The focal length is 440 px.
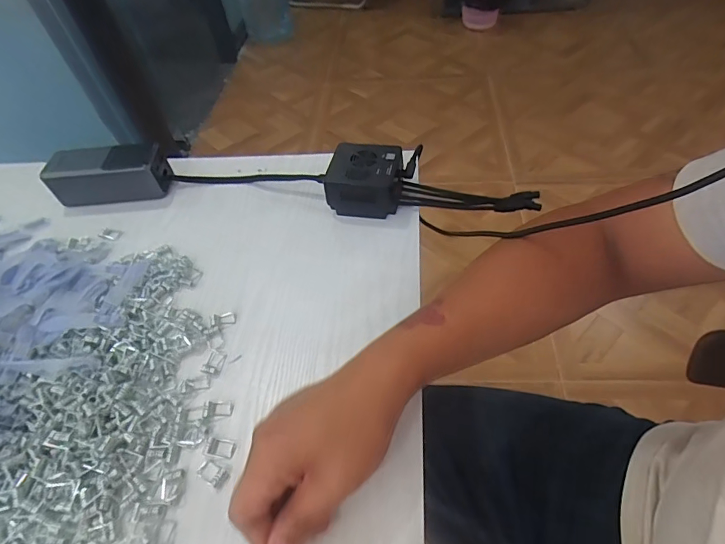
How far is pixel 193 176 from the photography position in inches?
22.98

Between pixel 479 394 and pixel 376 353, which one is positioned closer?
pixel 376 353

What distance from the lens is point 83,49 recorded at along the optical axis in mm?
1308

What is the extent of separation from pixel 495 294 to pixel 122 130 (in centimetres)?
153.5

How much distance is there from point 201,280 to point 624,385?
105.7cm

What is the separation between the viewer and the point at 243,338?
424mm

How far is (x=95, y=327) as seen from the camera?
42.7 centimetres

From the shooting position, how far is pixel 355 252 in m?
0.487

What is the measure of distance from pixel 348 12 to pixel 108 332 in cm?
260.8

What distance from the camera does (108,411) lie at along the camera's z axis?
0.374 meters

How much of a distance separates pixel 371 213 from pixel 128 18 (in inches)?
56.24

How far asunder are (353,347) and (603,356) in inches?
39.64

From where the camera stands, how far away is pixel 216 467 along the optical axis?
0.348 meters

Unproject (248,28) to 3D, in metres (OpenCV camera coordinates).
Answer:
(-0.551, -1.190, 2.206)

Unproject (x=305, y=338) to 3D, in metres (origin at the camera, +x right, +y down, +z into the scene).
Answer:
(-0.053, 0.063, 0.423)

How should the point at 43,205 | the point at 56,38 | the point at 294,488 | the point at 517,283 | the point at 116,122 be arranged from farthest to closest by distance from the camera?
the point at 116,122
the point at 56,38
the point at 43,205
the point at 517,283
the point at 294,488

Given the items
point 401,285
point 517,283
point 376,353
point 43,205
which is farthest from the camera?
point 43,205

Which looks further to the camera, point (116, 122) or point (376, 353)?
point (116, 122)

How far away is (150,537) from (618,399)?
3.594ft

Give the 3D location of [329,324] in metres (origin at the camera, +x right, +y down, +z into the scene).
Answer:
(-0.031, 0.051, 0.431)

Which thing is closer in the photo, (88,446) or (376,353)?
(376,353)

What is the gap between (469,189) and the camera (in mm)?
1625

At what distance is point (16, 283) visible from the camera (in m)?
0.468
